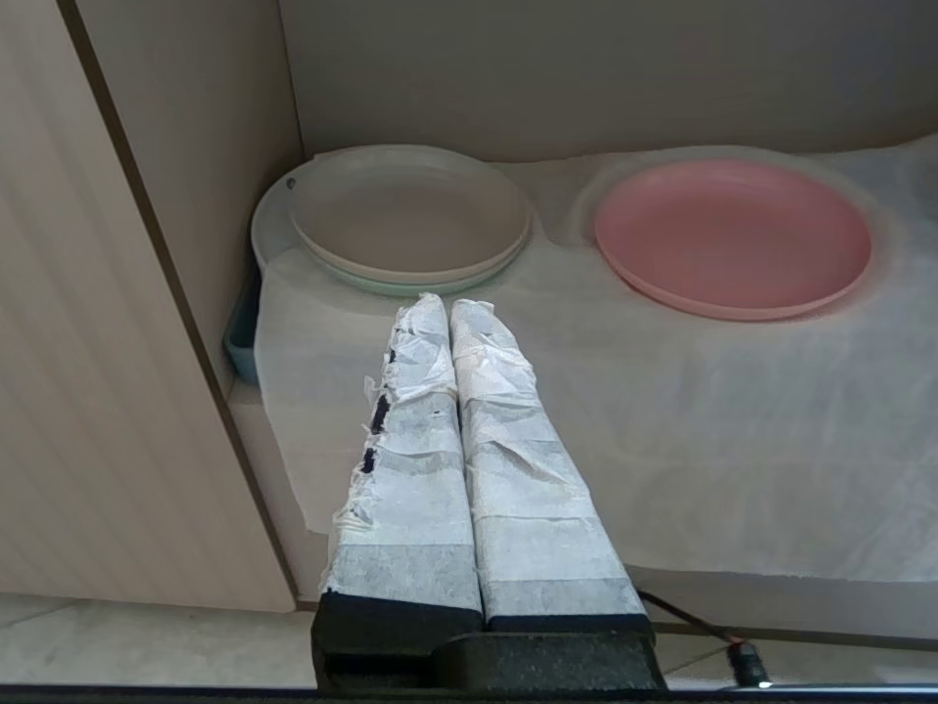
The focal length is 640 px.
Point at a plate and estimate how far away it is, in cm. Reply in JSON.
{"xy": [734, 239], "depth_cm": 49.1}
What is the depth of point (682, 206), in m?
0.53
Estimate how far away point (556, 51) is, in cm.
59.1
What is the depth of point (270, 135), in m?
0.57
